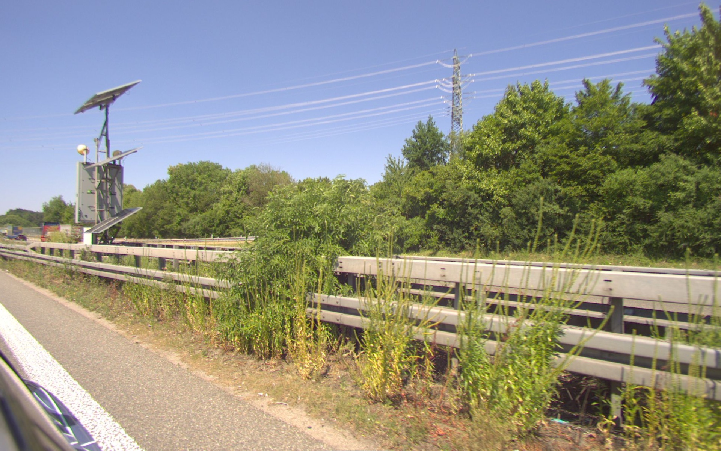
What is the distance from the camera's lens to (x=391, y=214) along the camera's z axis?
4.81 metres

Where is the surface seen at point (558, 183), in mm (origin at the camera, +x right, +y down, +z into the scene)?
(12925, -2517, 23722)

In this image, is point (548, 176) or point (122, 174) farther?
point (548, 176)

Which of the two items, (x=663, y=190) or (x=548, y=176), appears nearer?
(x=663, y=190)

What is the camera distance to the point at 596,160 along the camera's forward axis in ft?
75.8

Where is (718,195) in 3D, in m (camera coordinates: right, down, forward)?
(18.30, -1.40, 18.84)

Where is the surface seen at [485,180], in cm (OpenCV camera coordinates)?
(934, -301, 2672)

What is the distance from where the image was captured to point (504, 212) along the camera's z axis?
81.2ft

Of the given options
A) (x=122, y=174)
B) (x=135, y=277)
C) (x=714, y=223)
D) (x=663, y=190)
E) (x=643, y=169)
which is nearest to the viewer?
(x=135, y=277)

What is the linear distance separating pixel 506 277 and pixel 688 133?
80.3 ft

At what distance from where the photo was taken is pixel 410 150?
5362 centimetres

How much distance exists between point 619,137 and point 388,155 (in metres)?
20.2

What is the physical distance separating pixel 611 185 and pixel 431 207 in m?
11.8

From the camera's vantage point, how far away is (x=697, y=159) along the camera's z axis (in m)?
19.7

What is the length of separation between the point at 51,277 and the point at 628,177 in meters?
26.0

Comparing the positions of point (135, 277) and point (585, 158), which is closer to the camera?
point (135, 277)

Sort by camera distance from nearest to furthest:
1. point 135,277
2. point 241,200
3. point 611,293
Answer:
1. point 611,293
2. point 135,277
3. point 241,200

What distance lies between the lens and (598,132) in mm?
22590

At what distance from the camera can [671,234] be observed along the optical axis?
19.8 meters

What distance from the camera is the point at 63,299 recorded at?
8.56 meters

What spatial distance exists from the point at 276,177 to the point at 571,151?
5391cm

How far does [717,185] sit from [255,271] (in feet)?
74.8

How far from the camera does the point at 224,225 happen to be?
74.9 metres
